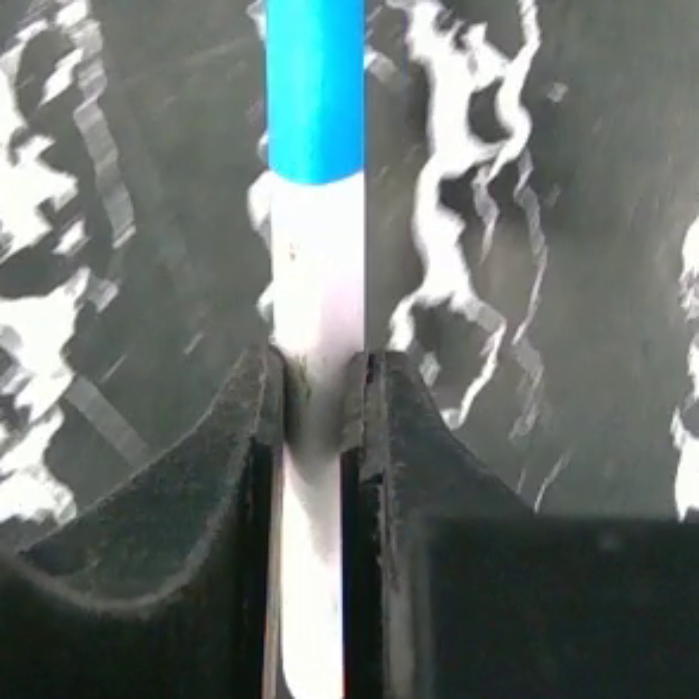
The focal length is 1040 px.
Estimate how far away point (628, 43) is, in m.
0.196
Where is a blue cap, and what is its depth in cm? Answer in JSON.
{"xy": [317, 8], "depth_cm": 12.6}
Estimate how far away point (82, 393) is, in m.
0.249
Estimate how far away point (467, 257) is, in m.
0.217
